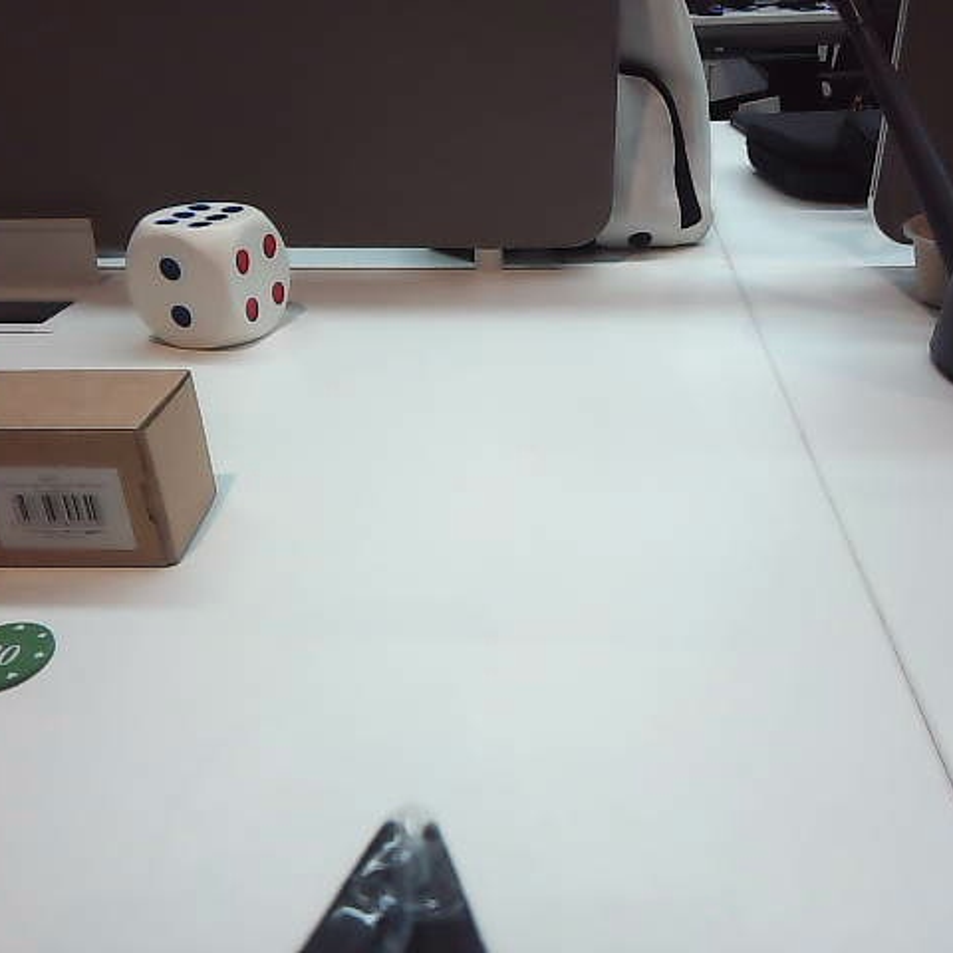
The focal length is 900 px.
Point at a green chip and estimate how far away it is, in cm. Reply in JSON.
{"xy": [2, 656], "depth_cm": 34.7}
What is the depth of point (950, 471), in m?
0.451
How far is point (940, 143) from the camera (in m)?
0.661
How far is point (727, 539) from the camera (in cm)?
40.3
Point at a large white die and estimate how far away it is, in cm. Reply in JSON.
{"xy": [207, 263], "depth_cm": 58.4}
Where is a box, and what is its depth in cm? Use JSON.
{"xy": [52, 467], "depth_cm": 37.5}
